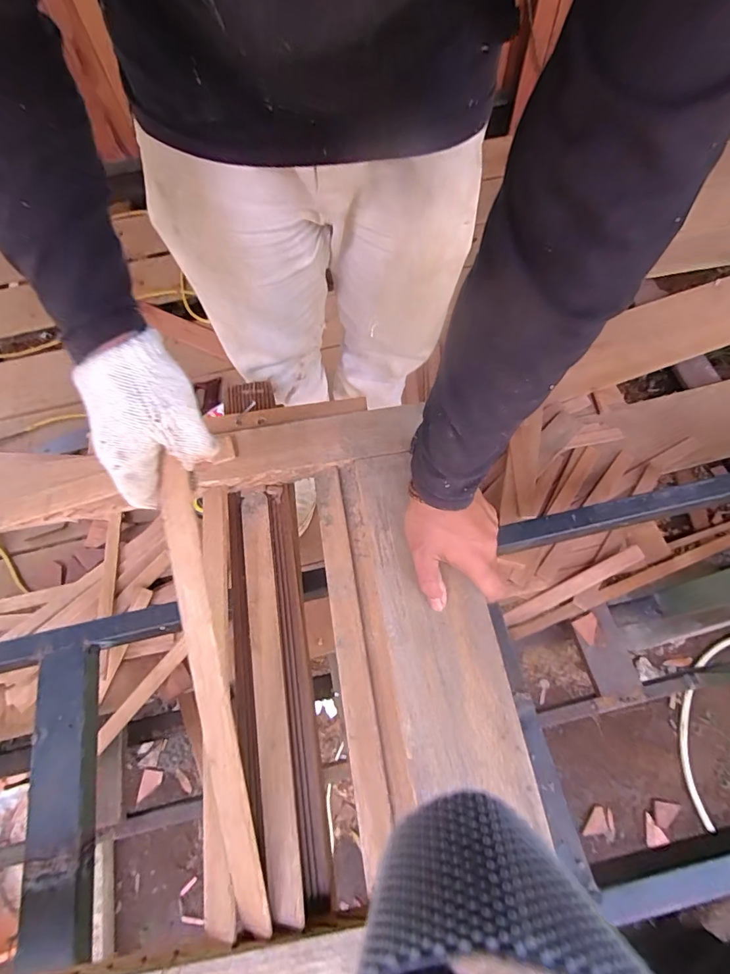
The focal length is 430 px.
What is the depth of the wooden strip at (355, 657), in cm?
41.6
